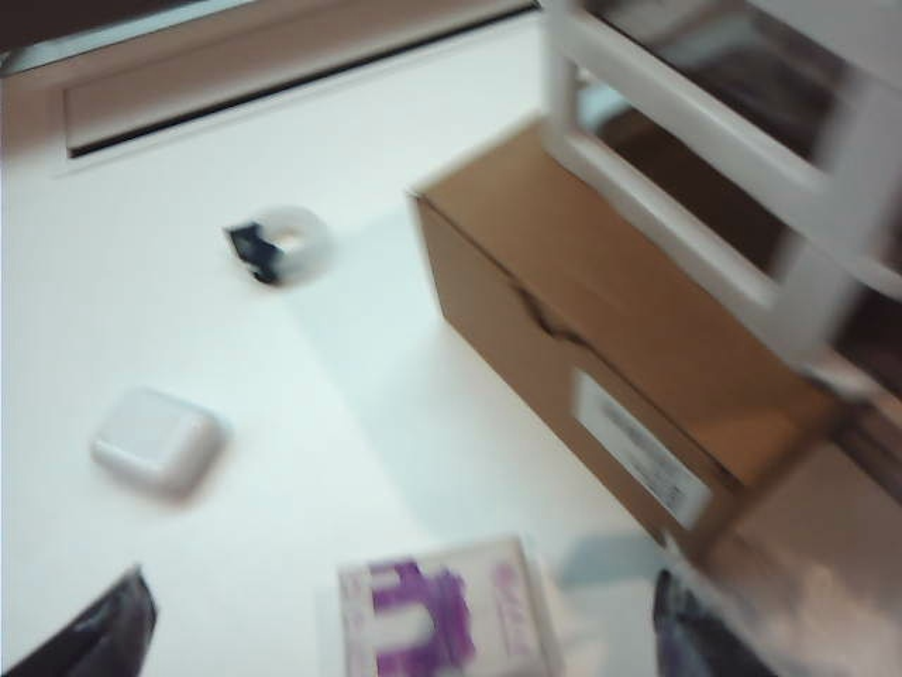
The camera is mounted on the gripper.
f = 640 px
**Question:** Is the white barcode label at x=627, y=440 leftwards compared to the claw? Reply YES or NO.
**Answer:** NO

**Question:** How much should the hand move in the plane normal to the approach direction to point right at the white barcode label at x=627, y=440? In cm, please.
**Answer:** right by 6.9cm, down by 6.8cm

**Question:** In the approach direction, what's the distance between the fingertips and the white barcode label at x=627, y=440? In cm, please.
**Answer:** about 12.5cm

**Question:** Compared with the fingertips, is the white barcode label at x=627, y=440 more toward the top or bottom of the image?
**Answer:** top

